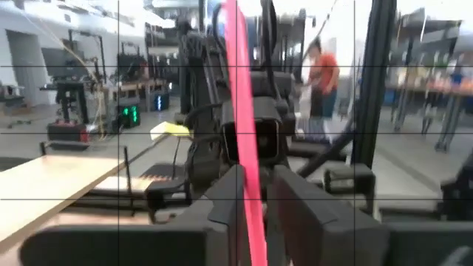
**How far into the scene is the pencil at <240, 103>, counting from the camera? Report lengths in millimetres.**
~105 millimetres

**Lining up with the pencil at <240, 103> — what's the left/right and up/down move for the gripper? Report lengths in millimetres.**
Left by 9 millimetres, up by 32 millimetres

